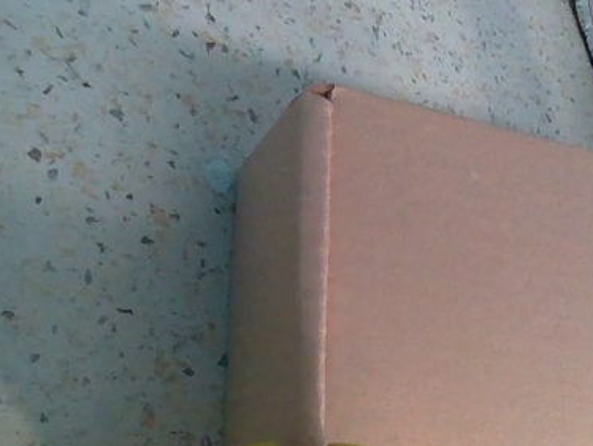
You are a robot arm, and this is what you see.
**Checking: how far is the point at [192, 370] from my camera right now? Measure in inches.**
Roughly 4.9 in.

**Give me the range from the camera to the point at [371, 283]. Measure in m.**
The camera is 0.110 m from the point at [371, 283].

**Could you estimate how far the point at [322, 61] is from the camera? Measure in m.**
0.172 m from the camera.

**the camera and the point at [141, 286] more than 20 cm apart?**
No

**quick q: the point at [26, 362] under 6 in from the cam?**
Yes

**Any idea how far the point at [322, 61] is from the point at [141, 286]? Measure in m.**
0.085 m

